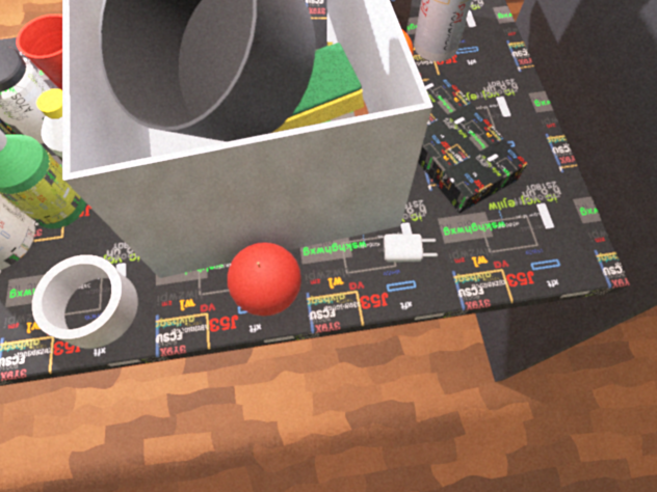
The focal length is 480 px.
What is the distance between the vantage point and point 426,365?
4.190ft

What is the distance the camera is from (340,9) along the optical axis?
64.8 cm

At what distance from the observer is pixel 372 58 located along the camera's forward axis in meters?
0.534

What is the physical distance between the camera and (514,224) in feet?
1.943

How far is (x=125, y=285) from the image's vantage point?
1.743 feet

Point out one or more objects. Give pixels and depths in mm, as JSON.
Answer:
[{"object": "plug", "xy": [405, 247], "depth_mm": 562}, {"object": "box", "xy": [465, 148], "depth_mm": 594}]

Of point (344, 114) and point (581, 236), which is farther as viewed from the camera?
point (581, 236)

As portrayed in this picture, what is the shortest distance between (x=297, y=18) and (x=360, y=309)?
0.312 meters

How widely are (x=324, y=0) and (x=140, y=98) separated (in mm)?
238

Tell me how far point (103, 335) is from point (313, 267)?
24.4 centimetres

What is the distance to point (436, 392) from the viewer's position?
49.13 inches

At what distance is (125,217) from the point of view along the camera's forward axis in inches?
17.23

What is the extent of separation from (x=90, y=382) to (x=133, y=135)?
0.949 m

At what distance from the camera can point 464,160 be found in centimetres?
58.7

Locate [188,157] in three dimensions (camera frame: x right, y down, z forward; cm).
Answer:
(-11.2, -7.1, 38.1)

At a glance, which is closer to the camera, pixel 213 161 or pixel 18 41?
pixel 213 161

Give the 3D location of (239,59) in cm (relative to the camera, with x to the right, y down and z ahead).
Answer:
(-8.7, -18.2, 46.5)

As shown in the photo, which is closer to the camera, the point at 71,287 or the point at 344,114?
the point at 344,114
